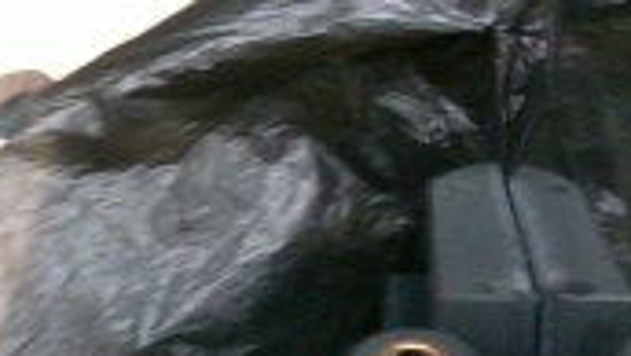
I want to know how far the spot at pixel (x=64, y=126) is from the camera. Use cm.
Depth: 11.8 cm.
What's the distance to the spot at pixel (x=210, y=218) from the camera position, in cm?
It's 10.3 cm away.
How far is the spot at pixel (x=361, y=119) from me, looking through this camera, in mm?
The spot at pixel (x=361, y=119) sits about 112 mm away.
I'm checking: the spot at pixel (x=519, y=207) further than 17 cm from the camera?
No
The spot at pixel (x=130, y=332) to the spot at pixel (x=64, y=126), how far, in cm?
Roughly 3.6 cm in a straight line.
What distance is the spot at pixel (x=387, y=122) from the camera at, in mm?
Its depth is about 111 mm.
